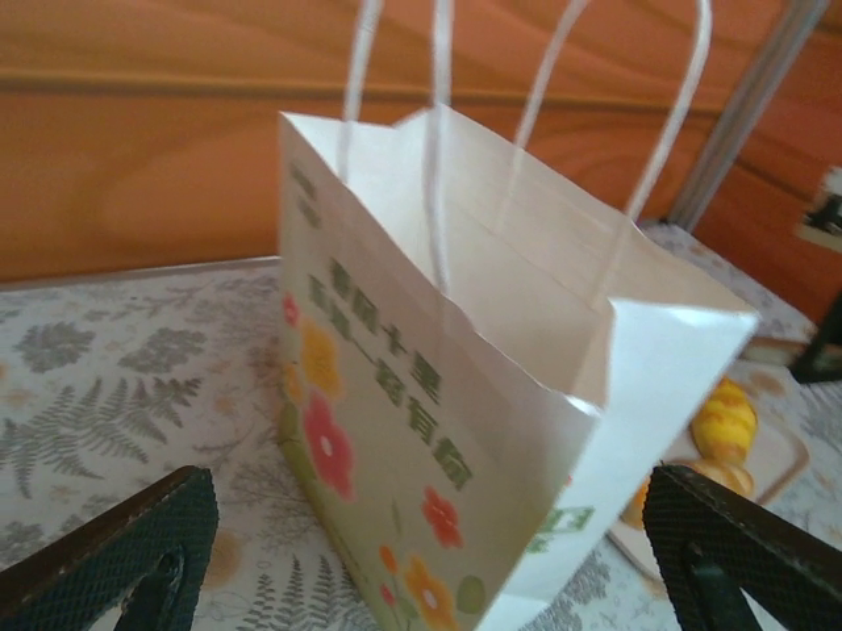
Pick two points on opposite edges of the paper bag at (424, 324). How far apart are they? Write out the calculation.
Real size ≈ 24.3 cm
Edge pixels: (283, 181), (615, 517)
Size in the image = sqrt((615 - 283)^2 + (517 - 181)^2) = 472 px
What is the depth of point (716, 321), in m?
0.180
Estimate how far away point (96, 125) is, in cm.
47.0
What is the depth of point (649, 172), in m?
0.833
